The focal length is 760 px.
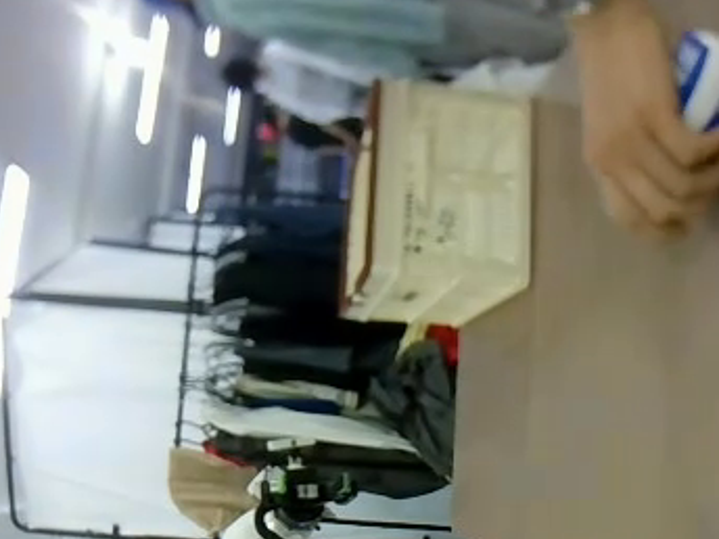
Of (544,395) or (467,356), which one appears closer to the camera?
(544,395)

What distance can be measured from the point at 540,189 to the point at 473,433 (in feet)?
1.289

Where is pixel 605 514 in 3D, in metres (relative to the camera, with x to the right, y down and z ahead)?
(0.215, 0.209, 0.624)

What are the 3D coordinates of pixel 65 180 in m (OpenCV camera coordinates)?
(-1.305, -0.416, 3.283)

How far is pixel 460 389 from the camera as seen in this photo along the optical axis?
3.963 ft

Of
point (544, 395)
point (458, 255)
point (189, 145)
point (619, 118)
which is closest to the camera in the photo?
point (619, 118)

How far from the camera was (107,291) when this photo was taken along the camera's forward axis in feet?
7.610

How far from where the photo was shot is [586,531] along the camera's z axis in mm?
657

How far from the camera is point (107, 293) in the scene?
7.594ft

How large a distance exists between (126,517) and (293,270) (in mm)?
890

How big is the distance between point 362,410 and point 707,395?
4.580 feet

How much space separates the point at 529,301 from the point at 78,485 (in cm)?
168.5

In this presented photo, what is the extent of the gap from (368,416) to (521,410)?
37.70 inches

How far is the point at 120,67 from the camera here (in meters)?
3.880

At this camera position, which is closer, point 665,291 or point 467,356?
point 665,291

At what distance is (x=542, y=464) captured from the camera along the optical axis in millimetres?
806

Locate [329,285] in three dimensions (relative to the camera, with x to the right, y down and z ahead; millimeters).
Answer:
(-77, 39, 1971)

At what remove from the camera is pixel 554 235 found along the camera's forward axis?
0.851 m

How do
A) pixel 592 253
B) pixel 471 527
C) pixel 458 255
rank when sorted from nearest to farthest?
pixel 592 253 → pixel 458 255 → pixel 471 527

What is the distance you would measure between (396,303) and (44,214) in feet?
8.030

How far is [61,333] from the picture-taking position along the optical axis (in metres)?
2.232

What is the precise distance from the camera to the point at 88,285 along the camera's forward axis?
2.322 meters

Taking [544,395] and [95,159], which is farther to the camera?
[95,159]
